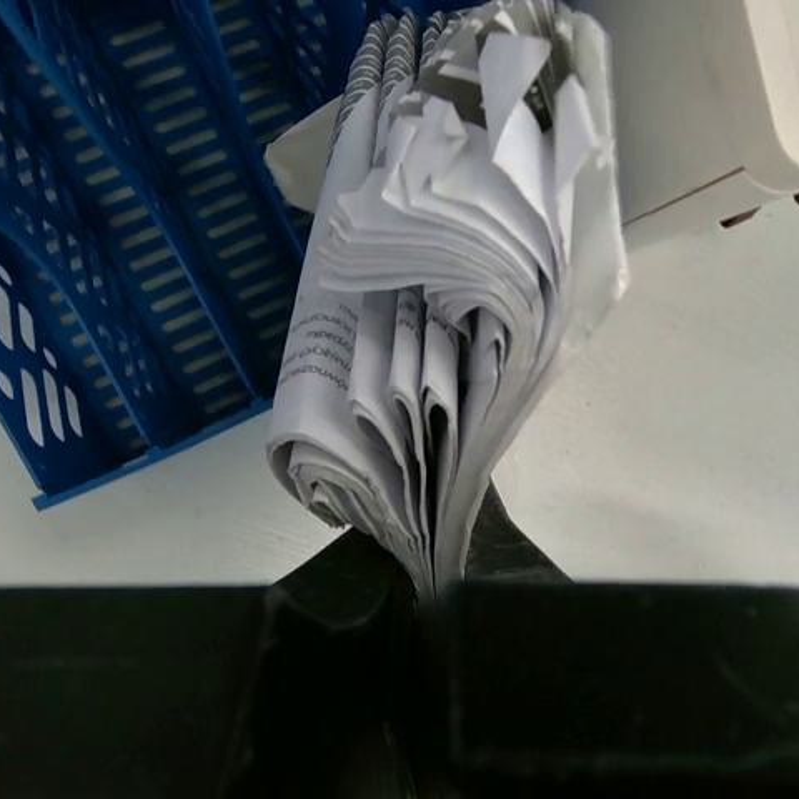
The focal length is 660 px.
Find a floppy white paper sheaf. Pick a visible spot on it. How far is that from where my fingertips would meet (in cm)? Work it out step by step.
Where the fingertips would meet: pixel (450, 479), depth ≈ 14.9 cm
Floppy white paper sheaf: pixel (455, 283), depth ≈ 9.3 cm
Forward = object depth - fingertip depth = 9.3 - 14.9 = -5.6 cm
Right of the fingertips ≈ 0.3 cm
Down from the fingertips ≈ -3.4 cm
Straight-line distance = √(forward² + right² + down²) = √((-5.6)² + 0.3² + (-3.4)²) = 6.6 cm
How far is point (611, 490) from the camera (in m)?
0.493
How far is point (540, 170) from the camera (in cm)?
9.2
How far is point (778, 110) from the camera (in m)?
0.227
